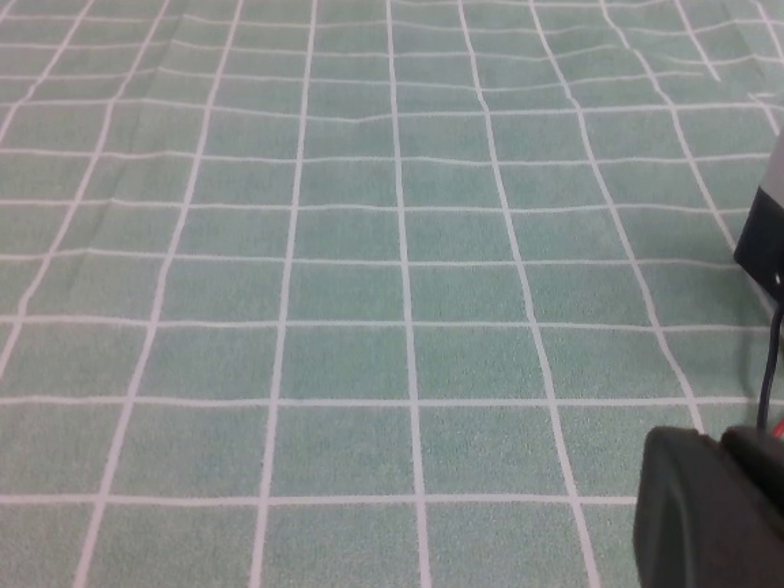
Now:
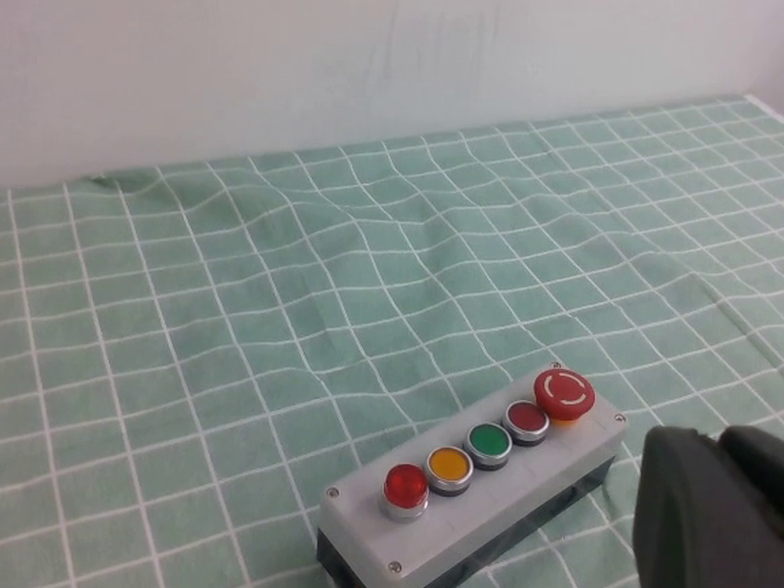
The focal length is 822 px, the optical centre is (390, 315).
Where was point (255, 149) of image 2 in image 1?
out of view
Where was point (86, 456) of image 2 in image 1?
[433, 111]
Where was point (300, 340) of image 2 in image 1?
[714, 64]
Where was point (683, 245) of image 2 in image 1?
out of view
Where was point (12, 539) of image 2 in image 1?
[338, 161]
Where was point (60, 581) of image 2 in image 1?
[387, 206]
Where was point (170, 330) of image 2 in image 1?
[545, 32]
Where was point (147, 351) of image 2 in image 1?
[517, 42]
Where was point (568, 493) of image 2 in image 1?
out of view
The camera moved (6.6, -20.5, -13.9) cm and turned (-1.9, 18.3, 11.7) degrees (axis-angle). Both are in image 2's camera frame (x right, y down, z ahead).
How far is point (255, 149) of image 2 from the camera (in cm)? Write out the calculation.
Same point in image 1: out of view, so can't triangulate
Depth by eye ≈ 82.6 cm
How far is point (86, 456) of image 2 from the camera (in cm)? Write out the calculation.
Same point in image 1: (433, 111)
Lens distortion: small
With the camera's turn undone = (433, 111) rotated by (1.9, -18.3, -11.7) degrees = (118, 95)
Parallax in y = 95 - 456 = -361 px
Pixels from centre = 95 - 315 = -220 px
Depth = (focal length × move down - pixels from centre × move ahead) / parallax = (822 × (-20.5) - (-220) × (-13.9)) / (-361) = (-16851 - 3058) / (-361) = -19909 / (-361) = 55.1 cm
